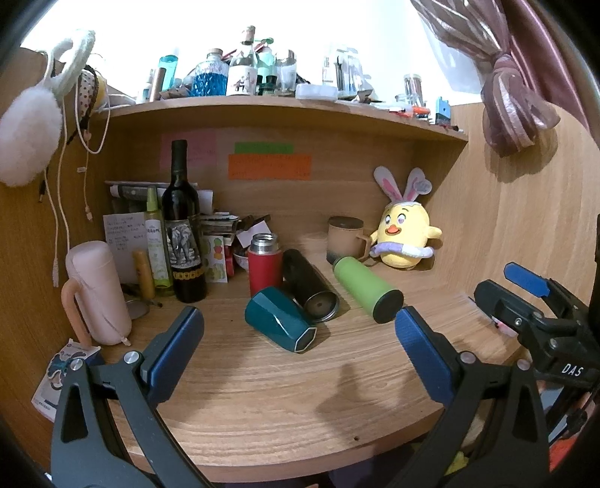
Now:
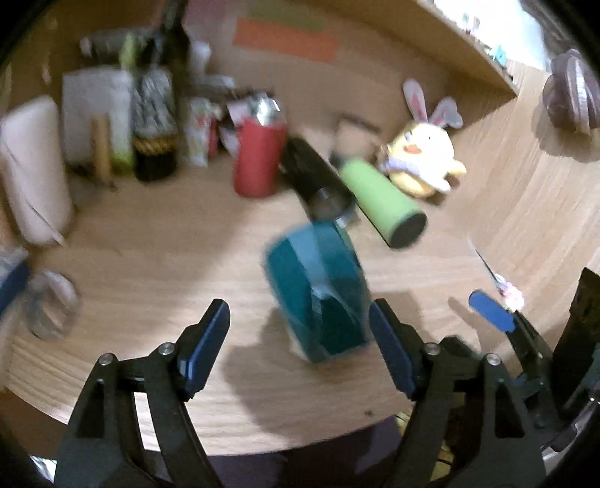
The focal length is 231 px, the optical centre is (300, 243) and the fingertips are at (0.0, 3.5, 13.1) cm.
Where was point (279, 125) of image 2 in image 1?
[274, 251]
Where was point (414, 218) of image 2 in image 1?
[388, 296]
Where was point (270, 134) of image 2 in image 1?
[269, 259]
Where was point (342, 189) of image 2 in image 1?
[327, 290]
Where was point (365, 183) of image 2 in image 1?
[352, 275]
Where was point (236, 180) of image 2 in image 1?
[252, 296]
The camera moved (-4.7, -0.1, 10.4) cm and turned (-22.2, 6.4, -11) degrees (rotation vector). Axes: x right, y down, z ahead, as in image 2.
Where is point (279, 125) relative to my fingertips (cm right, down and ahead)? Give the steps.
In image 1: (274, 251)
Lens distortion: too large to triangulate
Depth ≈ 23.9 cm
Right of the camera ≈ -2.3 cm
Down from the camera ≈ -13.5 cm
Offset = (right, down, depth) - fingertips = (-2.3, -13.5, 23.9) - (0.0, 3.5, 13.1) = (-2.3, -17.0, 10.8) cm
Between the fingers? no
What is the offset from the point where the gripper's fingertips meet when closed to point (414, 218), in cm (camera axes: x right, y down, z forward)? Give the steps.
In image 1: (388, 296)
Lens distortion: too large to triangulate
Depth ≈ 27.1 cm
Right of the camera ≈ 14.9 cm
Down from the camera ≈ -3.3 cm
Offset = (right, down, depth) - fingertips = (14.9, -3.3, 27.1) - (0.0, 3.5, 13.1) = (14.9, -6.8, 14.0) cm
Between the fingers? no
